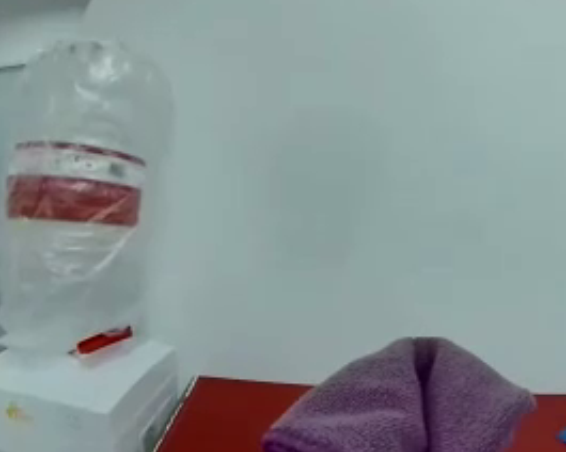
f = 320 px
Point <432, 201>: less than 900mm from camera? Write 1 for yes and 0 for no.
1

Point <182, 107>: less than 340mm from camera? Write 1 for yes and 0 for no.
0

Point <300, 241>: less than 370mm from camera? Write 1 for yes and 0 for no.
0

Point <236, 397>: less than 400mm from camera? Write 1 for yes and 0 for no.
0

Point <383, 333>: less than 1600mm from camera? Write 1 for yes and 0 for no.
1

Point <244, 77>: less than 2000mm from camera? Write 1 for yes and 0 for no.
1

